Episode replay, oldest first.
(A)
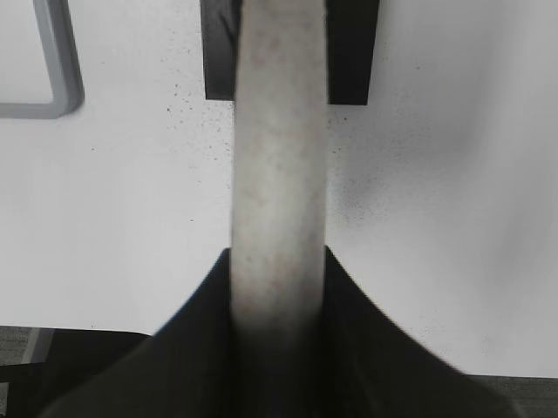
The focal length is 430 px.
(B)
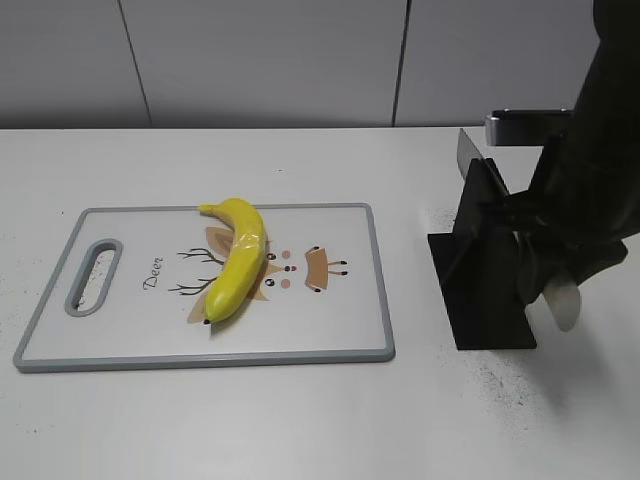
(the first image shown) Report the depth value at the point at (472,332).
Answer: 27.9 centimeters
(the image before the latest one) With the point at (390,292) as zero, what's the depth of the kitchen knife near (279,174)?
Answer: -19.6 centimeters
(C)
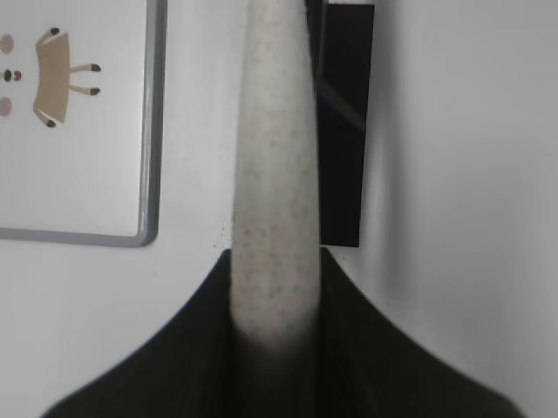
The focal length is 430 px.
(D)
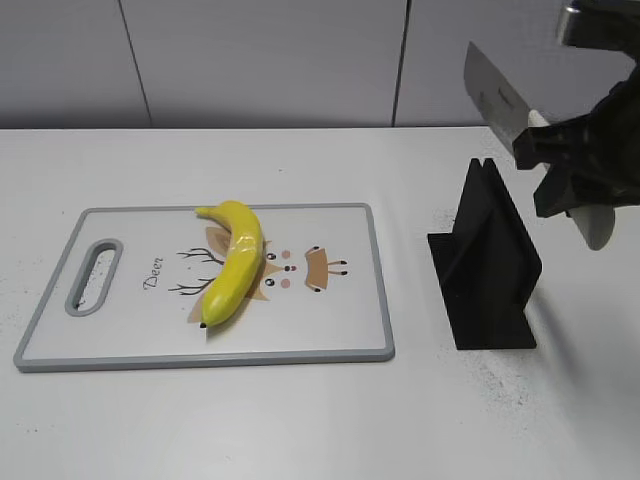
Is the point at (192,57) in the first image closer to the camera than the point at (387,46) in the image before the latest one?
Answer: yes
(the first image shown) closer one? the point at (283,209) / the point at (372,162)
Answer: the point at (283,209)
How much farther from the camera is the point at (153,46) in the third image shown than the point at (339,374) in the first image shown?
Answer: 21.7 centimeters
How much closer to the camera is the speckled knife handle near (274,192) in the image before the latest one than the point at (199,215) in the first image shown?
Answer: 17.0 centimeters
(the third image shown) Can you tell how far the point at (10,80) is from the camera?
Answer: 30.1 centimeters
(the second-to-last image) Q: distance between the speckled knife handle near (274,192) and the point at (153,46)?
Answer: 25.2 centimeters
